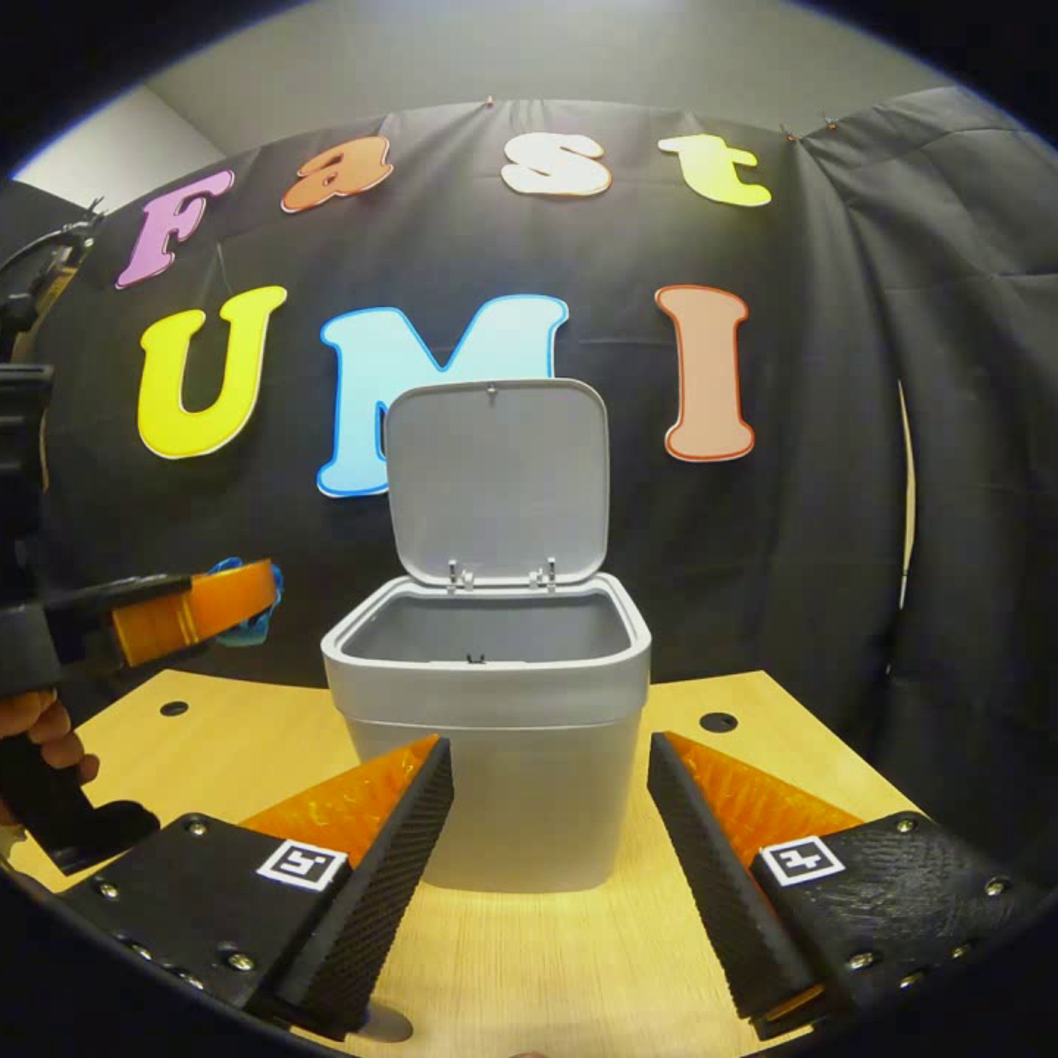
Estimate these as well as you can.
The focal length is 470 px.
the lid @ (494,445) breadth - 185 millimetres
